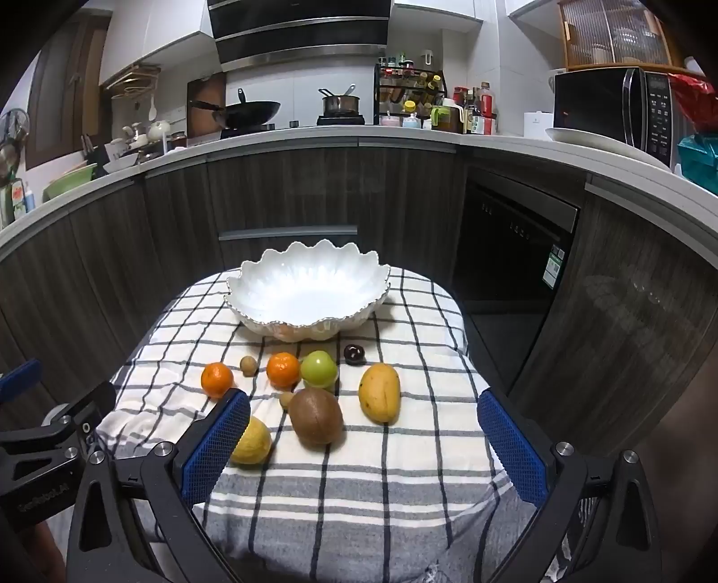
What's the z-distance of the spot at column 336, row 218 from the camera in inches? Digits only. -> 39.9
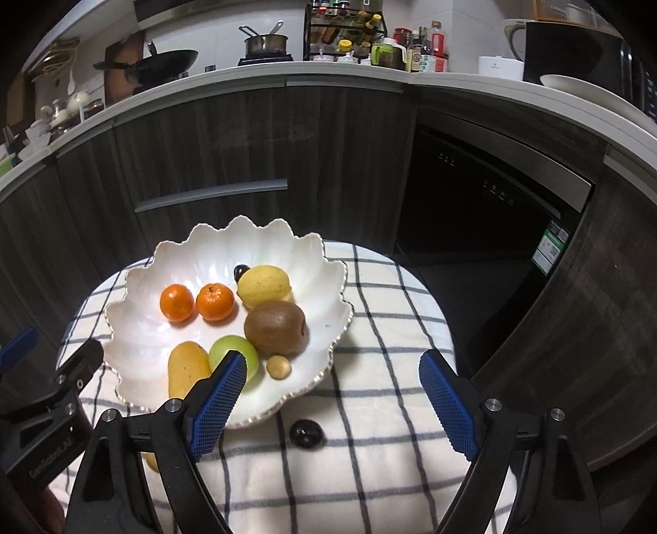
What's the z-distance of the spot at column 124, row 219 from the camera in inches? Digits only. -> 27.6
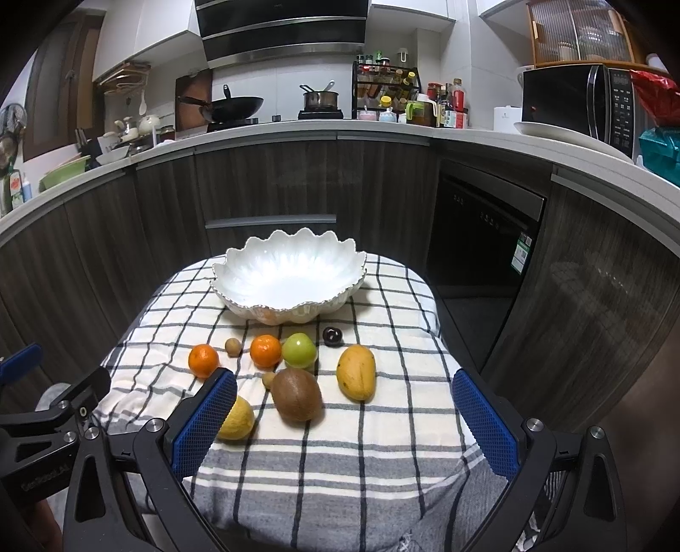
What's the z-distance of the spot at column 514, row 421 from the camera in inches? Digits only. -> 2.5
